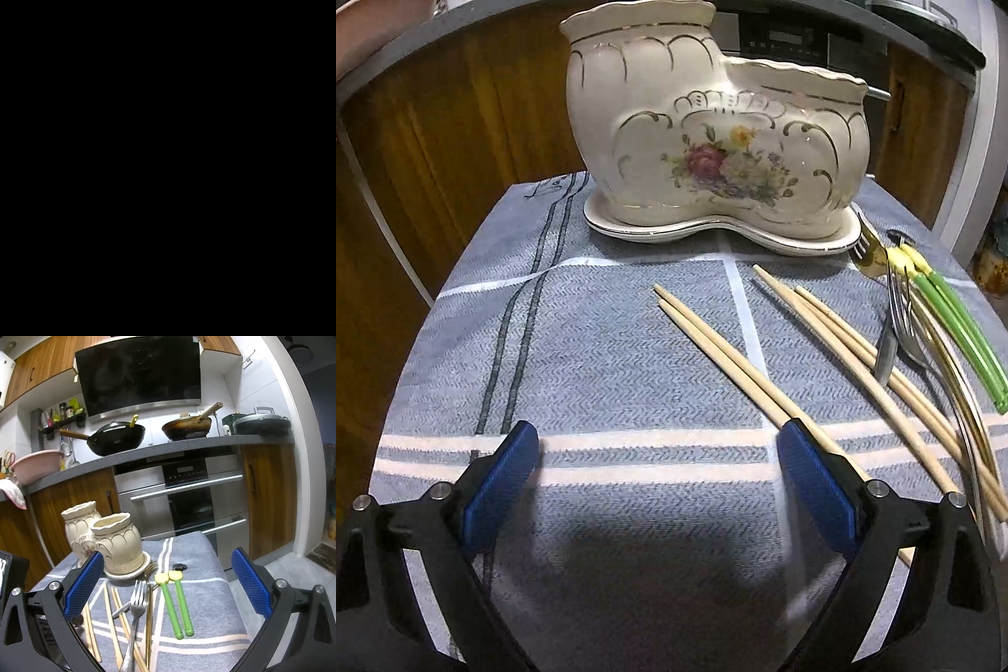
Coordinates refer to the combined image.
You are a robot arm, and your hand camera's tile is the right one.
**Question:** Give the range difference of the grey-blue striped cloth at (609, 351) relative to point (765, 538). In cm, please.
**Answer:** 5.7

**Question:** The cream ceramic two-pot utensil holder at (712, 151) and point (413, 233): which of them is farther from the lens?
**Answer:** point (413, 233)

**Question:** Need to know the nearer one: point (468, 317) or point (834, 564).
**Answer:** point (834, 564)

